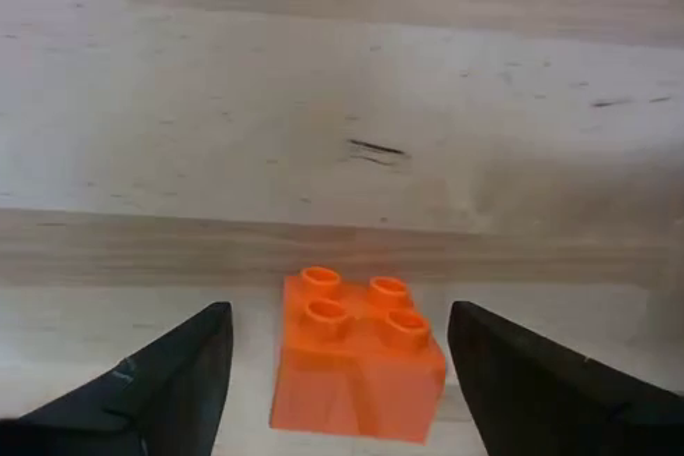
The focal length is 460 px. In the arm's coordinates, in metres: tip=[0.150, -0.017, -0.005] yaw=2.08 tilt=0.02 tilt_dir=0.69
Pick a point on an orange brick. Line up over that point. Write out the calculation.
Orange brick: at (359, 354)
Going straight down, the gripper lands at: (353, 326)
Error right in the image ≈ -0.002 m
Error up in the image ≈ 0.009 m (measured parallel to the ground, though from here the point appears below the landing spot)
Image right, in the arm's axes = (cos(yaw), sin(yaw)) = (cos(2.08), sin(2.08)) = (-0.487, 0.873)
Image up, in the arm's axes = (-sin(yaw), cos(yaw)) = (-0.873, -0.487)
Move = error right × image right + error up × image up = -0.002 × (-0.487, 0.873) + 0.009 × (-0.873, -0.487) = (-0.007, -0.006) m
Target = tip + move = (0.150, -0.017) + (-0.007, -0.006) = (0.143, -0.023) m
Length of the move = √((-0.007)² + (-0.006)²) = 0.009 m
Lined up before the move (within 0.02 m)? 0.009 < 0.02, so yes
